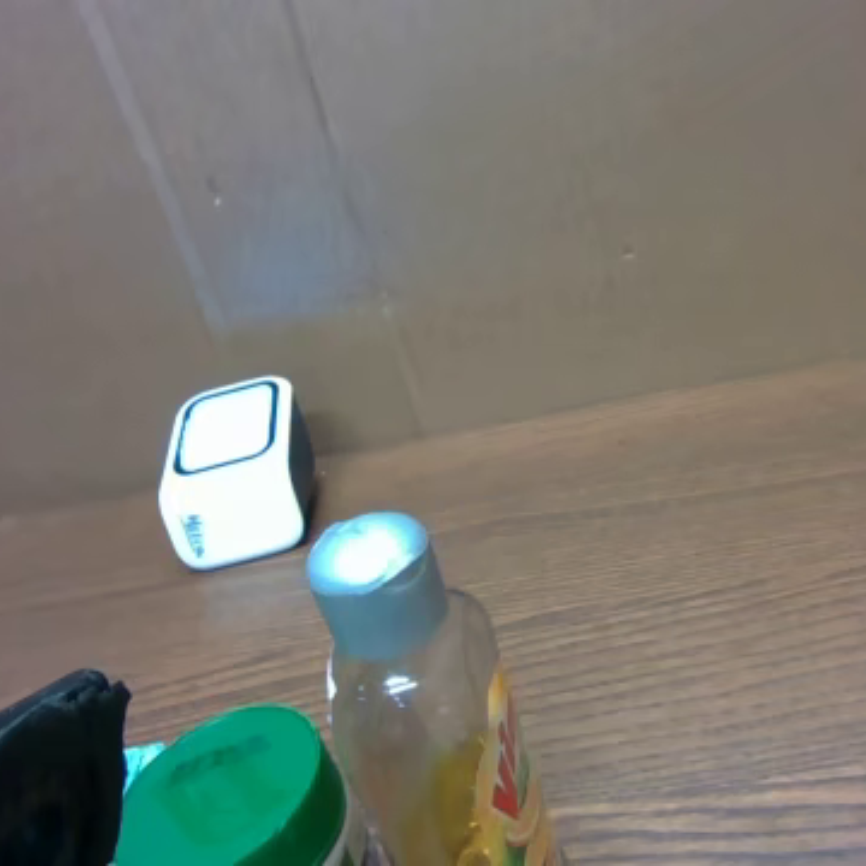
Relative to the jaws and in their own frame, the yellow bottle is 27 millimetres left, 75 millimetres down and 74 millimetres forward.
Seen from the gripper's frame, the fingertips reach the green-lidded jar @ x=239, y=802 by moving 89 millimetres left, 127 millimetres down and 93 millimetres forward.
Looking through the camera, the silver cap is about 184 millimetres away.
